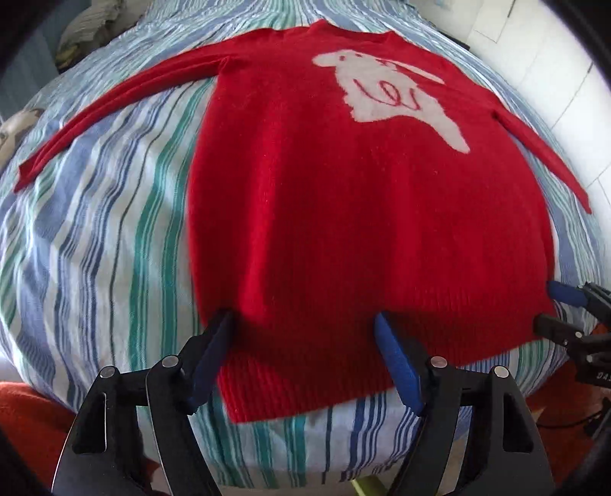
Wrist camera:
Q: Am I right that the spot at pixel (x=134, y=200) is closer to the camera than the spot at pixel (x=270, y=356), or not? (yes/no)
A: No.
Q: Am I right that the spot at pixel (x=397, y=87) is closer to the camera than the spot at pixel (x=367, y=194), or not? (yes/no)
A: No.
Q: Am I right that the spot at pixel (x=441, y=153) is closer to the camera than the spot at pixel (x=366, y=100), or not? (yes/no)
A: Yes.
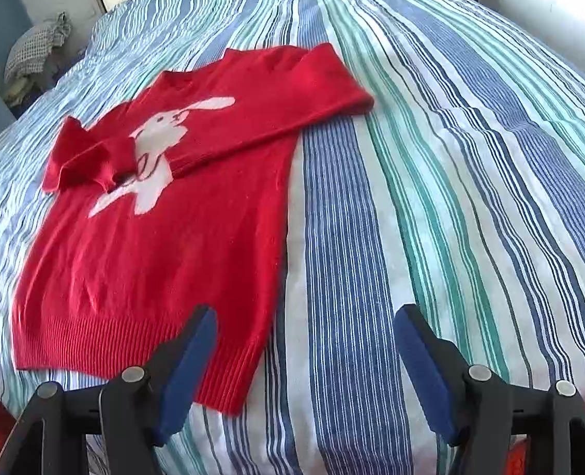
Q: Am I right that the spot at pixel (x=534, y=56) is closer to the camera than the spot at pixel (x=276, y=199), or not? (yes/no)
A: No.
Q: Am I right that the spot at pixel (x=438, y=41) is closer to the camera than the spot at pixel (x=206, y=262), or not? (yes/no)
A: No.
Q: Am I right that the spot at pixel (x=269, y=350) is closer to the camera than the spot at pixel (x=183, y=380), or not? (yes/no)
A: No.
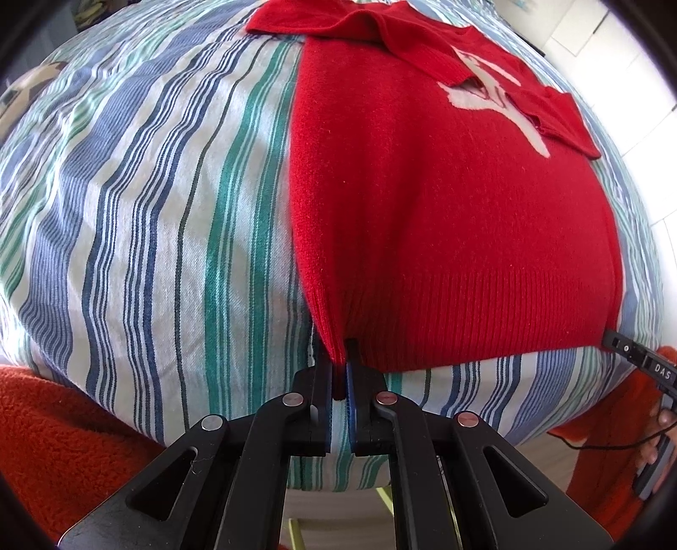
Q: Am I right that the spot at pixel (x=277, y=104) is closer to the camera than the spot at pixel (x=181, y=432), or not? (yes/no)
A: No.
